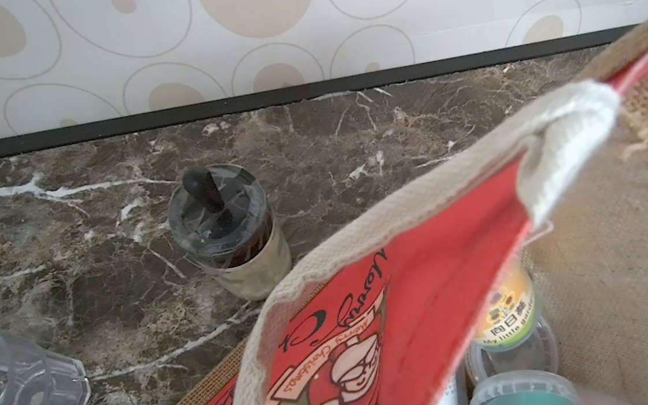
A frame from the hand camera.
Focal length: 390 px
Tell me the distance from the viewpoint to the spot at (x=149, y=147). approx. 42.3 cm
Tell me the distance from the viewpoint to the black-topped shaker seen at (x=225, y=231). approx. 25.5 cm
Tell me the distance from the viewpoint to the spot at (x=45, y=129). approx. 46.2 cm
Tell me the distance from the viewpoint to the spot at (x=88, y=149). approx. 42.8 cm
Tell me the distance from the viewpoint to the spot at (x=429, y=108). approx. 42.2 cm
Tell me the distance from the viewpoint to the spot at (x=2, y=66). approx. 40.0 cm
